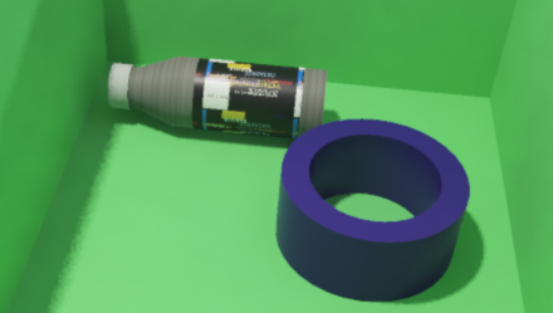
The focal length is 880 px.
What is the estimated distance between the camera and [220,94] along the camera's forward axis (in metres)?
0.58

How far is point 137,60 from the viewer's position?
2.180 ft

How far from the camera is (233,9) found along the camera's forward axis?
2.070 feet

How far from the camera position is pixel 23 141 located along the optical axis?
0.48m

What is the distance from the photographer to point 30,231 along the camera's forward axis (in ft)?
1.66

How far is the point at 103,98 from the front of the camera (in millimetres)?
630

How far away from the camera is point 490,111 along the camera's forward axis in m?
0.65

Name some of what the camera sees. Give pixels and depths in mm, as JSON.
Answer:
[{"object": "bottle", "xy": [223, 94], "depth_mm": 578}]

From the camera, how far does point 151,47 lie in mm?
656
